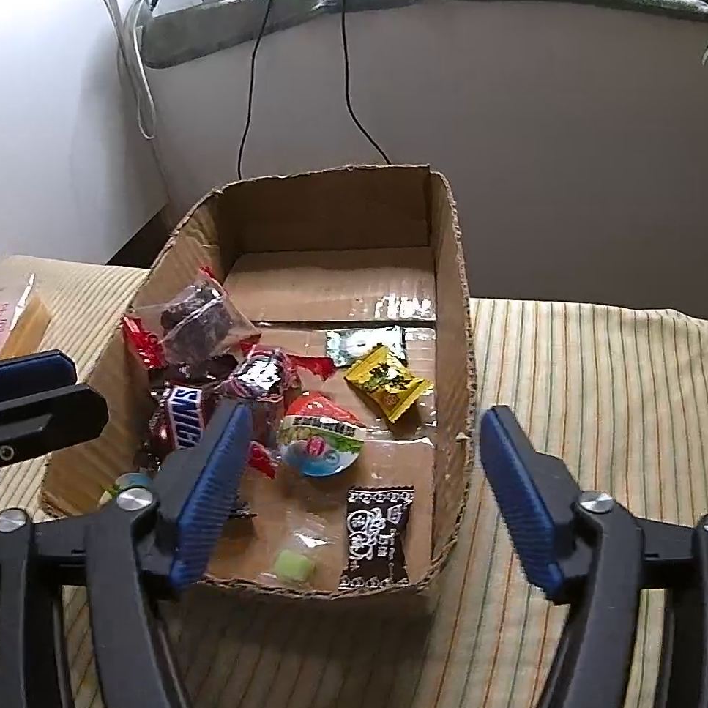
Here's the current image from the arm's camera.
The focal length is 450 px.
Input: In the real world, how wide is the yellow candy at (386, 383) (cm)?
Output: Roughly 2.7 centimeters.
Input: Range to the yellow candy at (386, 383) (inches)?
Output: Somewhere near 8.9 inches.
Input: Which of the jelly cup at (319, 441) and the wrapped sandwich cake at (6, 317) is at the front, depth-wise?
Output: The jelly cup is nearer.
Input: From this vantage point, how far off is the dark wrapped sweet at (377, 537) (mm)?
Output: The dark wrapped sweet at (377, 537) sits about 163 millimeters away.
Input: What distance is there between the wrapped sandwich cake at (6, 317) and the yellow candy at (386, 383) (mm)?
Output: Roughly 296 millimeters.
